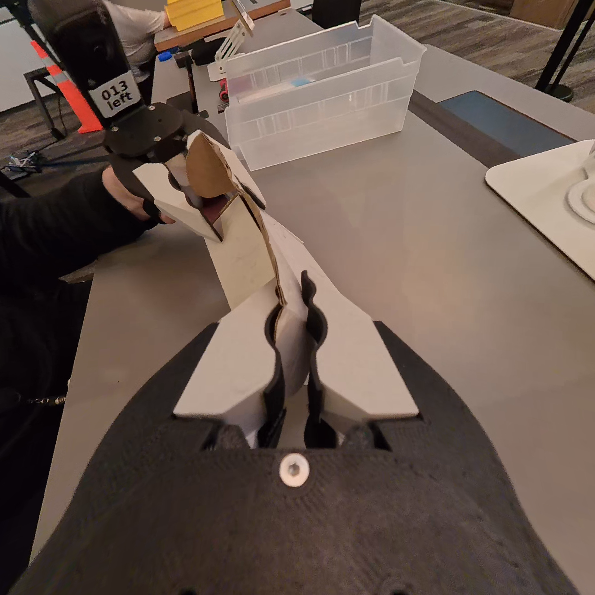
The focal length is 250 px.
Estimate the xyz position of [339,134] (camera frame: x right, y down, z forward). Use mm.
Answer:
(68, -267, 408)

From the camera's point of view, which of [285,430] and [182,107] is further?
[182,107]

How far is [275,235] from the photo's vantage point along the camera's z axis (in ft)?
0.450

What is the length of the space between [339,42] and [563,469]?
2.174ft

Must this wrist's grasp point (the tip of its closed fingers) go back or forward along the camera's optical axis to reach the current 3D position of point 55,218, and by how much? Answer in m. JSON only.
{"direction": "forward", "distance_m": 0.188}

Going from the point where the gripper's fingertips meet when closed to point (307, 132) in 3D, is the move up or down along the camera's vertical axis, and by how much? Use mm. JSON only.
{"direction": "up", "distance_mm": 247}

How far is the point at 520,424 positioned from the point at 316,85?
43.7cm

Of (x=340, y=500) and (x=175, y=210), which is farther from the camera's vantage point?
(x=175, y=210)

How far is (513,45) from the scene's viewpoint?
2.066 metres

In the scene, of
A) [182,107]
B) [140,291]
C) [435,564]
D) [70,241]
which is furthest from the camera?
[182,107]

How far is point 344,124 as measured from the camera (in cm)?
39.4

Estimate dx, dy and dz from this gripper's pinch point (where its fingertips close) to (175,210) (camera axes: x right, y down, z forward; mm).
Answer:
(-104, -59, 59)

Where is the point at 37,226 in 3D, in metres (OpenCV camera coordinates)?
(-0.354, -0.097, 0.340)

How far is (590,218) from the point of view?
0.261m

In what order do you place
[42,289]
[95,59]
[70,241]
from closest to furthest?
[95,59] → [70,241] → [42,289]

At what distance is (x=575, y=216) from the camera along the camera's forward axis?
27.1 cm

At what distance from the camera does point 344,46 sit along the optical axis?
46.4cm

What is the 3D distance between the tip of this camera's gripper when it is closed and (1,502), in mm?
421

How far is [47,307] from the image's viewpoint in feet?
1.262

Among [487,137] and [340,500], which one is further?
[487,137]

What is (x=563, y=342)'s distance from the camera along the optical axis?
0.213 m

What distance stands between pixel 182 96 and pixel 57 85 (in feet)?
9.293

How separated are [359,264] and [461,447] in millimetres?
252

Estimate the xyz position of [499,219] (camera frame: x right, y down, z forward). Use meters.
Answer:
(0.236, -0.091, 0.292)

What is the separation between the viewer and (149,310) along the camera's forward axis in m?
0.314

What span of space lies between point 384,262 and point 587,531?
0.244 metres

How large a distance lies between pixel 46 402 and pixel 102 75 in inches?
13.93
